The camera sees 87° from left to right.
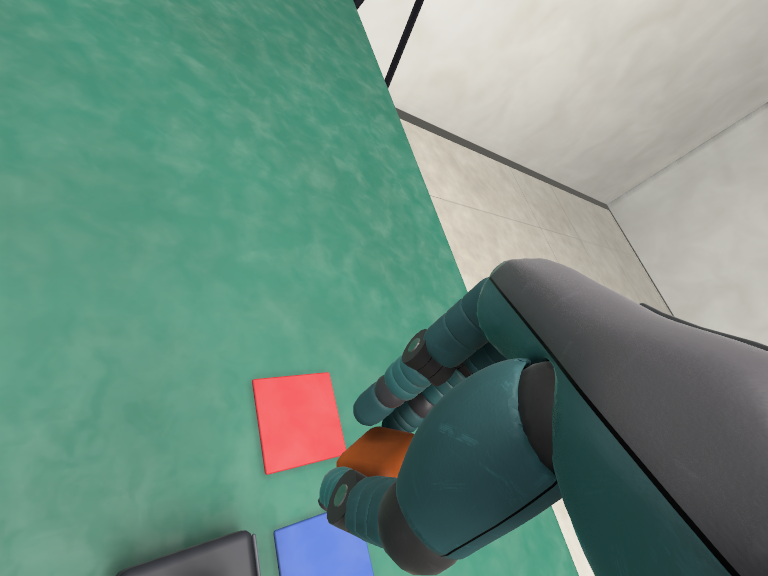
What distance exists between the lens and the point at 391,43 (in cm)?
230.4

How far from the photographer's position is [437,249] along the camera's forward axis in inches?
31.52

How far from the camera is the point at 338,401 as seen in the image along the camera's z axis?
500mm

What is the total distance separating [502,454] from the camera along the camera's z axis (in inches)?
3.00

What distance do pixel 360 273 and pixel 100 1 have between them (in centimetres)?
54.3

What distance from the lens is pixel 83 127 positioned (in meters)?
0.472

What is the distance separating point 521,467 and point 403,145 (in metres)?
0.923

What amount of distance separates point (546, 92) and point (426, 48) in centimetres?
112.1

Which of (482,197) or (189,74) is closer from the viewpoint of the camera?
(189,74)

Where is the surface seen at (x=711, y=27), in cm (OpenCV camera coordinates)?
(232.0, -184.5, 285.0)

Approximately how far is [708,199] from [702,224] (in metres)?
0.262

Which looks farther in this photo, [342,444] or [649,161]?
[649,161]

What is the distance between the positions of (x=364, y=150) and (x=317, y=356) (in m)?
0.476

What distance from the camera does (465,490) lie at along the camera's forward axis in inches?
3.16

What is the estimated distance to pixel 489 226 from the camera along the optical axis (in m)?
2.721

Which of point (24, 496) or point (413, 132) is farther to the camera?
point (413, 132)

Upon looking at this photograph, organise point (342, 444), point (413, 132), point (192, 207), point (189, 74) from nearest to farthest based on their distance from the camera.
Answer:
point (342, 444)
point (192, 207)
point (189, 74)
point (413, 132)

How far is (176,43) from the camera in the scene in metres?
0.635

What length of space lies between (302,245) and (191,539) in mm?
372

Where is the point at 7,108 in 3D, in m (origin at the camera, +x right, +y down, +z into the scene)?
(-0.402, -0.192, 0.430)

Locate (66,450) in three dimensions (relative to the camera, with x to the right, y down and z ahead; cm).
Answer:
(-25.8, 13.2, 32.7)

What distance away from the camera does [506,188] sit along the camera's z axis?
3.238 m

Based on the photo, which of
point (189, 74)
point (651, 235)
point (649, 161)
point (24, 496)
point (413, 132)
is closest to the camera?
point (24, 496)
